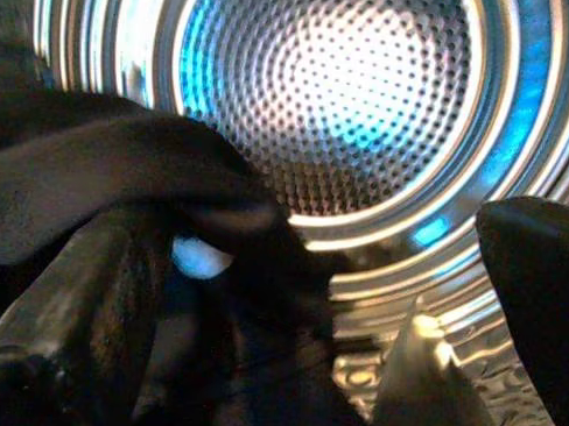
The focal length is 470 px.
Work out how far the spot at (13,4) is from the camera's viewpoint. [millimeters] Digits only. 470
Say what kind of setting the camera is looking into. It is looking into a shiny metal drum, like the inside of a washing machine or dryer.
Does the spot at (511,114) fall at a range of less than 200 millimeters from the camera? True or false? false
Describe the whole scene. Dark fabric hangs across the left side of a shiny, round metal interior. The back wall has a circular panel covered in small holes, ringed by polished ridges with blue and white reflections. Dark, blurry shapes that look like parts of a gripper come in from the lower left and the right.
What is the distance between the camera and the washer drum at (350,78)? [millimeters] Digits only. 507
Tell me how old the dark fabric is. The photo can't show how old the dark fabric is.
